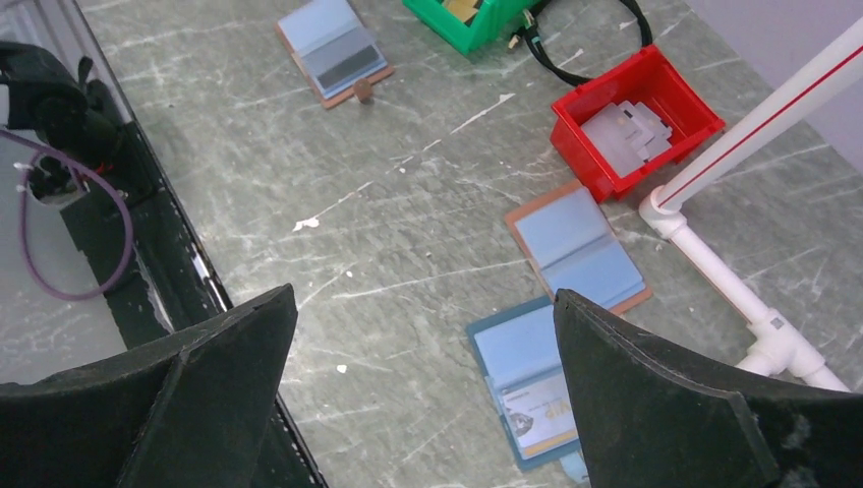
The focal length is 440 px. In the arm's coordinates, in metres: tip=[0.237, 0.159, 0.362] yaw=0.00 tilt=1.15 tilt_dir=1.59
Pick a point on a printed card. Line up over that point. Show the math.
Printed card: at (543, 412)
Spot straight below the gripper: (452, 347)
Offset right in the image ~ 0.095 m
Offset up in the image ~ -0.067 m
Image right, in the arm's axes = (cos(yaw), sin(yaw)) = (cos(0.00), sin(0.00)) = (1.000, 0.000)
Image up, in the arm's axes = (-sin(yaw), cos(yaw)) = (0.000, 1.000)
Move = offset right * image right + offset up * image up = 0.095 * (1.000, 0.000) + (-0.067) * (0.000, 1.000) = (0.095, -0.067) m
Target = tip + move = (0.237, 0.159) + (0.095, -0.067) = (0.332, 0.092) m
Length of the move = sqrt(0.095**2 + (-0.067)**2) = 0.116 m
Already lined up (within 0.02 m)? 0.116 >= 0.02, so no
